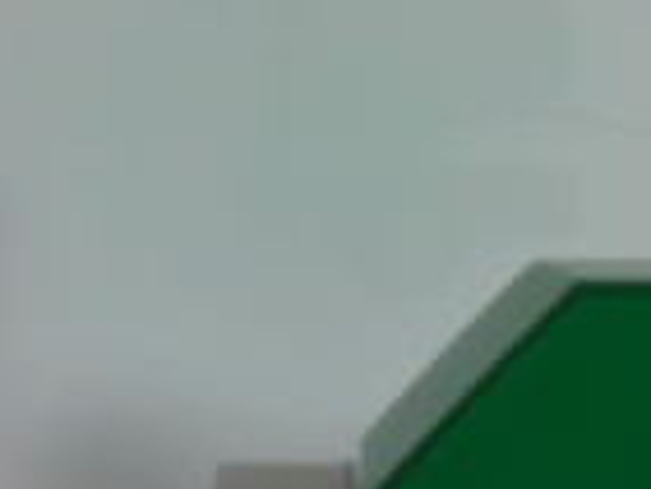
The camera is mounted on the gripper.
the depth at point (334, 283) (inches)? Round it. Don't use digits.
Fifteen inches.
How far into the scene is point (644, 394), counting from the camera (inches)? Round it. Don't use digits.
Four inches.
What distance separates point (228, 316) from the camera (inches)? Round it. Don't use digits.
Fifteen inches.
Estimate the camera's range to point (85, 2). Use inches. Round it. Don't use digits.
Fourteen inches.
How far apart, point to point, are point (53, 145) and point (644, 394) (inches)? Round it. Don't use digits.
Eleven inches.
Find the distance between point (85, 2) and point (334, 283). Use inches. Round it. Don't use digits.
Four inches.
